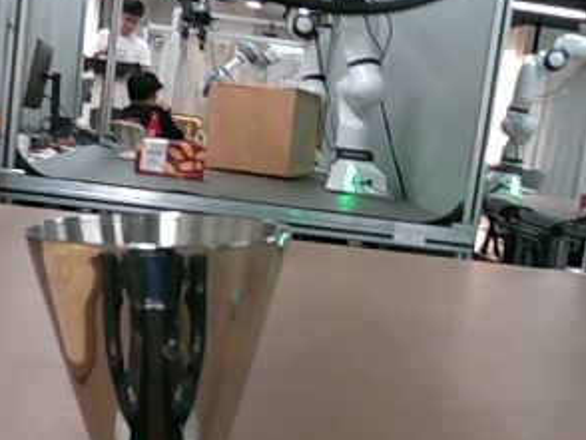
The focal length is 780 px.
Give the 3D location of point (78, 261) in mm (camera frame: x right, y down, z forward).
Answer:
(-33, 6, 115)

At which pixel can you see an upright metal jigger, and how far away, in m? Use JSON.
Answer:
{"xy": [158, 345], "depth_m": 0.117}

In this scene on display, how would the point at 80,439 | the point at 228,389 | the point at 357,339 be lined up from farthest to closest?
1. the point at 357,339
2. the point at 80,439
3. the point at 228,389

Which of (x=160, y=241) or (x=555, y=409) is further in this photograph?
(x=555, y=409)

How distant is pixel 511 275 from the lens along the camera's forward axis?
1.26 m

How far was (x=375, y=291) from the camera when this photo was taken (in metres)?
0.97

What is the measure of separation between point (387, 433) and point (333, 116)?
7.771 feet

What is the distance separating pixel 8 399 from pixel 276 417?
0.544 feet

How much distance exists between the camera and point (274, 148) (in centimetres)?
284.7

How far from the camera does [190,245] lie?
0.377ft

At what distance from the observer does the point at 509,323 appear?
2.926 feet

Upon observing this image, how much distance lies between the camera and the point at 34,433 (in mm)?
407

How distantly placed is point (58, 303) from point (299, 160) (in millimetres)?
2778

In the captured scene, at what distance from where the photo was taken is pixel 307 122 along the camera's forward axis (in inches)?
114.30

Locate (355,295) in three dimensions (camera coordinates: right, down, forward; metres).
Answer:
(0.072, 0.089, 0.924)

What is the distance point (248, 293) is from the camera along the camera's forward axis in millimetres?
122

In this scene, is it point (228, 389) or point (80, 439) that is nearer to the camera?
point (228, 389)
